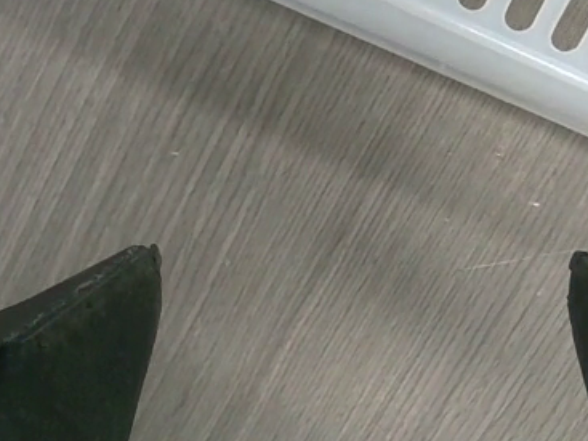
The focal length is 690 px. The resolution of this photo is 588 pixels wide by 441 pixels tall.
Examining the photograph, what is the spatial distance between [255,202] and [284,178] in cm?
1.3

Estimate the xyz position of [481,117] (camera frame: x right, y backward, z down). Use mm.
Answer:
(65, -234, -36)

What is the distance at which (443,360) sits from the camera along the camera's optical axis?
0.825 feet

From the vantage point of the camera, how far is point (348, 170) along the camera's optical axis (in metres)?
0.242

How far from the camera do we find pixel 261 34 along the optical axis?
23.7 cm

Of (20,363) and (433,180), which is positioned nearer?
(20,363)

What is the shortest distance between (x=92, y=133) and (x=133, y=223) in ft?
0.113

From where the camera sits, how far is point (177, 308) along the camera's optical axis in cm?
25.9

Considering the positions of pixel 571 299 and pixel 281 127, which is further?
pixel 281 127

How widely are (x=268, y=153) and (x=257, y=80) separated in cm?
2.5

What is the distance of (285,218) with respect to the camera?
0.248 m

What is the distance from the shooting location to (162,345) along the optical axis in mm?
262

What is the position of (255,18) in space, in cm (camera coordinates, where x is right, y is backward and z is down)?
(-1.3, -23.6, -6.9)

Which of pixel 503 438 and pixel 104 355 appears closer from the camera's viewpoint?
pixel 104 355

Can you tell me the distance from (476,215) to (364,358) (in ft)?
0.217

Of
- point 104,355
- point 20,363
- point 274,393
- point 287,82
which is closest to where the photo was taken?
point 20,363

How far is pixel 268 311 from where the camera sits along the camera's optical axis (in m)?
0.255

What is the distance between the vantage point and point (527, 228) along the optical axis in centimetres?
23.9

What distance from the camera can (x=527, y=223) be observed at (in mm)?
239

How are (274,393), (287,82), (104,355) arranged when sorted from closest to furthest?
(104,355), (287,82), (274,393)

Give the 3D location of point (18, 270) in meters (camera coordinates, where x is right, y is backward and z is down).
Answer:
(-0.098, -0.262, 0.017)

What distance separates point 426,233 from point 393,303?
0.029 metres

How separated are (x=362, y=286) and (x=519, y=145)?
7.5 cm
